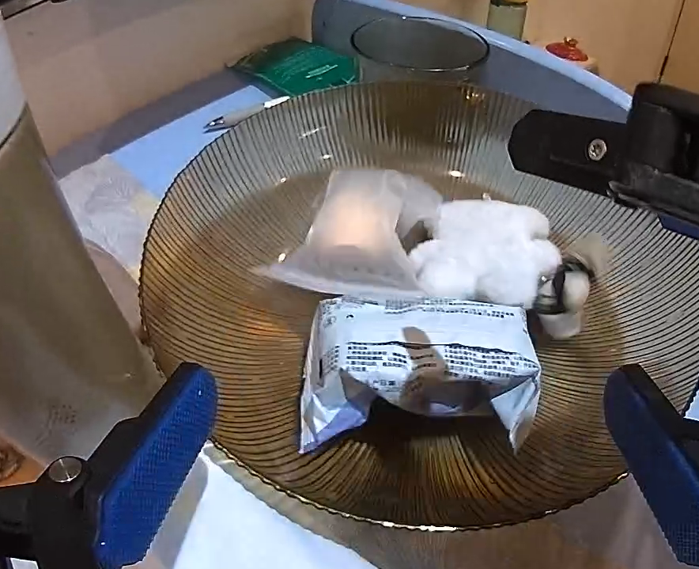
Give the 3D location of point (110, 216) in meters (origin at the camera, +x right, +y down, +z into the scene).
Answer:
(-0.169, -0.043, 0.309)

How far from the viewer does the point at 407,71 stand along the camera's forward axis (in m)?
0.30

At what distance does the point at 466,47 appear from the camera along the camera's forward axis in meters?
0.34

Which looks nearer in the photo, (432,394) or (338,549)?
(338,549)

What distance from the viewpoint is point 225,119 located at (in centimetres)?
39.2

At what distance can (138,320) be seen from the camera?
7.25 inches

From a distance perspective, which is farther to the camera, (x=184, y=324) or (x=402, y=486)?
(x=184, y=324)

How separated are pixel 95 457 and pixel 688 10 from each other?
2454 mm

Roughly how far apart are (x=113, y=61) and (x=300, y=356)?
331 millimetres

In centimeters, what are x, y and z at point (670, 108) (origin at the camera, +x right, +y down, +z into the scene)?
(5.7, -3.0, 6.8)

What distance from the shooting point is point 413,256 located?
255mm

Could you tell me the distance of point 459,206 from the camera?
27.6 cm

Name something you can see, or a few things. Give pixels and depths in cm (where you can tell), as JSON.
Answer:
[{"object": "pen", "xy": [245, 113]}, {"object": "green packet", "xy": [301, 66], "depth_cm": 43.1}, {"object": "clear plastic pouch", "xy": [360, 232]}, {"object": "white plush toy", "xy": [487, 256], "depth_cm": 24.2}, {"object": "ribbed glass plate", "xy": [222, 208]}, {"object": "silver foil packet", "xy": [420, 374], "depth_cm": 18.1}]

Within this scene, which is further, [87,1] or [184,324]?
[87,1]

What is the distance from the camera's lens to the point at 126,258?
0.28 m

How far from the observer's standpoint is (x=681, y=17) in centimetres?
156.9

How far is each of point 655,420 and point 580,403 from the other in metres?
0.15

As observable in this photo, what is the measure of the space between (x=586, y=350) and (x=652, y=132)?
0.19 meters
